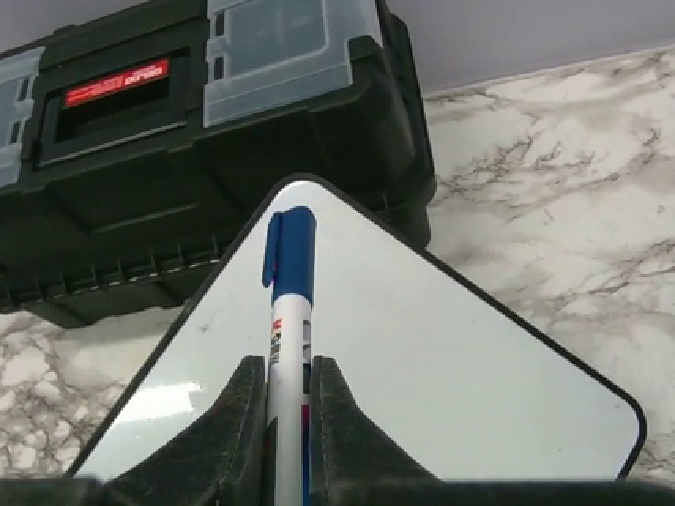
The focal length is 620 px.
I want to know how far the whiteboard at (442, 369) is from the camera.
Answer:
approx. 381 mm
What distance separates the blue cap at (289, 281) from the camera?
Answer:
approx. 163 mm
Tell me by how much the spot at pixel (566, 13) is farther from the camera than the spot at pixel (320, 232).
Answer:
approx. 183 mm
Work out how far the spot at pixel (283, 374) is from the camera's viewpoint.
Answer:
approx. 127 mm
